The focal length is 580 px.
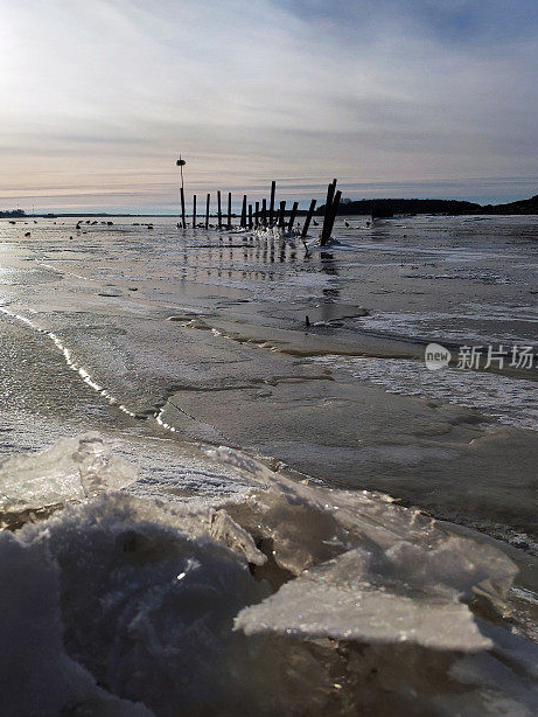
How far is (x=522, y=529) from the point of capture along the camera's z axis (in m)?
2.13

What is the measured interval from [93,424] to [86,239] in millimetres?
30080

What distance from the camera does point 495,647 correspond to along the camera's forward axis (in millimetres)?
1101

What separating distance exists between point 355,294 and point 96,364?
542cm

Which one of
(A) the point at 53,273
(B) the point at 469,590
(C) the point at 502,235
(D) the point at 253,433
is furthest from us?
(C) the point at 502,235

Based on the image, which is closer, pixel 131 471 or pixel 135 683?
pixel 135 683

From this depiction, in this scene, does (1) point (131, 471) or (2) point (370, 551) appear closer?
(2) point (370, 551)

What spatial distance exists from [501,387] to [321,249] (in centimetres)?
1798

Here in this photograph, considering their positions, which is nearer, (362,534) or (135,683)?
(135,683)

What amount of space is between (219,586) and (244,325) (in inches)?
203

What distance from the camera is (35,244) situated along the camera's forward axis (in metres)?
25.2

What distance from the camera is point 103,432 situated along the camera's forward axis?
2.75 m

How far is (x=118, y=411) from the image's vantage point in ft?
10.5

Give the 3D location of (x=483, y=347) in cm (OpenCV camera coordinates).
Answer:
(195, -10, 519)

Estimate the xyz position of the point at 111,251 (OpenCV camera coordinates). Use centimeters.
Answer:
(-550, -373, 2021)

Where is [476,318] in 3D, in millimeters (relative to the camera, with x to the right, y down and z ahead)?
(2441, -474, 6735)

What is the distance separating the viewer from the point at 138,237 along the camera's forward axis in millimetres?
33529

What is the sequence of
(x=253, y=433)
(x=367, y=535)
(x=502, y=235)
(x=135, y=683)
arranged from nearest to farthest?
1. (x=135, y=683)
2. (x=367, y=535)
3. (x=253, y=433)
4. (x=502, y=235)

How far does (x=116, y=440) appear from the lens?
2.53 metres

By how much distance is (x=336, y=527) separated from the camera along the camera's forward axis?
61.4 inches

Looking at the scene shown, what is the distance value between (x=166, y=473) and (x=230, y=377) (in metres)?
1.99

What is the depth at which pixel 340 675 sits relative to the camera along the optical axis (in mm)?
1037

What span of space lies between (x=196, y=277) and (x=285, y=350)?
698cm
